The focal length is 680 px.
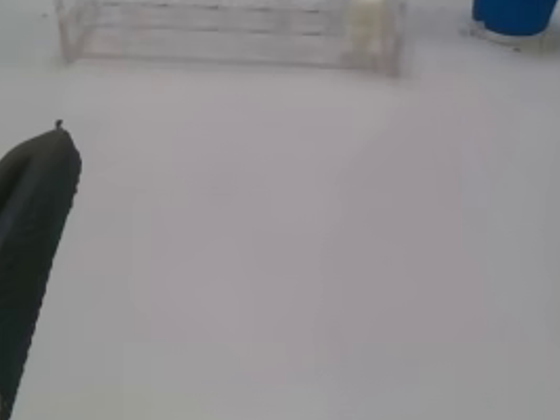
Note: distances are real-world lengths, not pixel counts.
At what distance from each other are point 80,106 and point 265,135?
4.86 inches

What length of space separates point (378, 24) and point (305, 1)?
0.173ft

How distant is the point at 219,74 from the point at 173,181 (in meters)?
0.12

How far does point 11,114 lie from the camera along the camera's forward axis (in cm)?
43.1

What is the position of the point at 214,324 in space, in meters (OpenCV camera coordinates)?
(-0.030, 0.052, 0.312)

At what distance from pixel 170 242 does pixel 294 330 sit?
0.271 ft

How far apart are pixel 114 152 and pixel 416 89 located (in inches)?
8.17

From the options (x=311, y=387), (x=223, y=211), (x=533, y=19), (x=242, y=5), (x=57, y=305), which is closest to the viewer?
(x=311, y=387)

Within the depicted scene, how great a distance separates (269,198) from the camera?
1.237ft

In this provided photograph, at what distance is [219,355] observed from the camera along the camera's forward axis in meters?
0.30

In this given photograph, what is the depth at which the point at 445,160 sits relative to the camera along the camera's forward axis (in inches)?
16.05

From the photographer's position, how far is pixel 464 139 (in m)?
0.42

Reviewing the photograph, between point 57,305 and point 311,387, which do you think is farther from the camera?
point 57,305

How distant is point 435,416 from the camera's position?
28.1 cm

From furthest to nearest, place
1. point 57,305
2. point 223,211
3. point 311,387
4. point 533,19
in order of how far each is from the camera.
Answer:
1. point 533,19
2. point 223,211
3. point 57,305
4. point 311,387

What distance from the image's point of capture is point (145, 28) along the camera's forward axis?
1.530 feet

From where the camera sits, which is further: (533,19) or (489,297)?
(533,19)

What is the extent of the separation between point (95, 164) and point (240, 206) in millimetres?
92

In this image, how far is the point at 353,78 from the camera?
18.59 inches

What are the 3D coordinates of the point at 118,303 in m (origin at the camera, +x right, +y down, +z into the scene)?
(-0.076, 0.043, 0.320)

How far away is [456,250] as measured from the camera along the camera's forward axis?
1.155 feet

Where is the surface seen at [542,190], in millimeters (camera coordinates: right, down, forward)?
(150, -12, 388)

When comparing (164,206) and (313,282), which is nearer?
(313,282)
